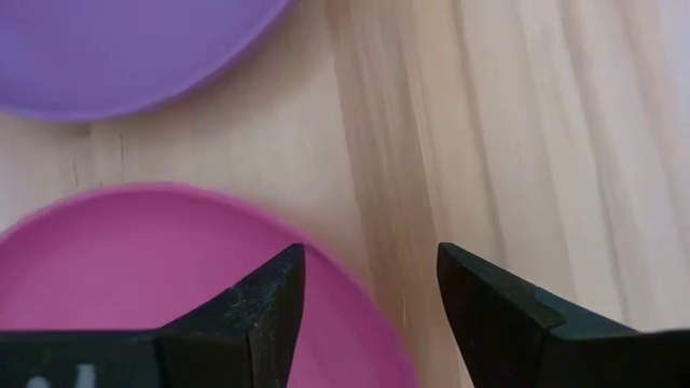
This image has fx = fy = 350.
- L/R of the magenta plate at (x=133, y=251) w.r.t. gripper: Left.
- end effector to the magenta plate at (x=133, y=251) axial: 2.8cm.
